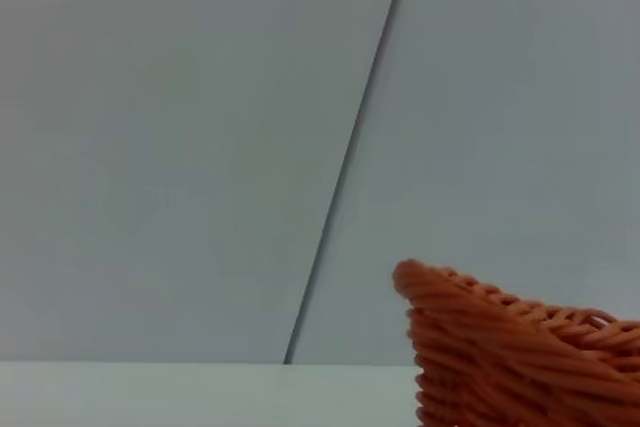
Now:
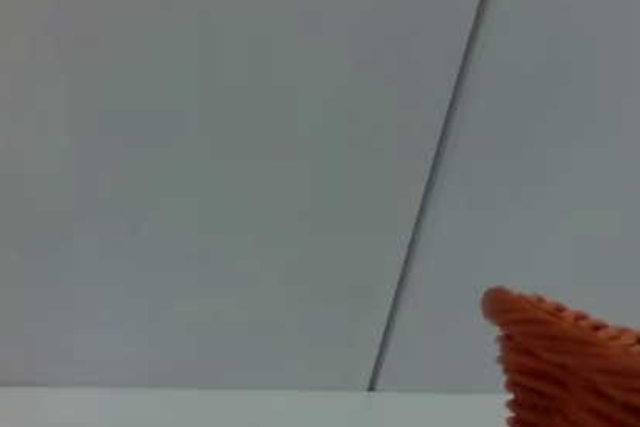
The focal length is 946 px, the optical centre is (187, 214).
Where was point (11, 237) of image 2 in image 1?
out of view
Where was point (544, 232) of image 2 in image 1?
[458, 208]
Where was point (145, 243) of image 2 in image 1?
[54, 213]
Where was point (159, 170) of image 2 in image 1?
[69, 137]
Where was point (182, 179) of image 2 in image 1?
[94, 147]
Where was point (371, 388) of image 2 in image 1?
[286, 361]
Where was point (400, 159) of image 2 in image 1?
[319, 131]
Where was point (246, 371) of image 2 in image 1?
[159, 346]
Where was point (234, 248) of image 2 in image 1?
[147, 219]
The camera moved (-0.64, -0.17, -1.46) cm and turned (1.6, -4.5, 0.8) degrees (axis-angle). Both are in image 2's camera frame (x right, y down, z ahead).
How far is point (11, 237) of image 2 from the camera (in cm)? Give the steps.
In image 1: out of view, so can't triangulate
Depth by eye ≈ 40.8 cm
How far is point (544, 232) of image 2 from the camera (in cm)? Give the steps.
In image 1: (458, 208)
Lens distortion: small
Without the rotation = (458, 208) rotated by (-1.6, 4.5, -0.8) degrees = (541, 230)
Parallax in x = 541 - 544 = -3 px, too small to triangulate
Depth by eye ≈ 50.5 cm
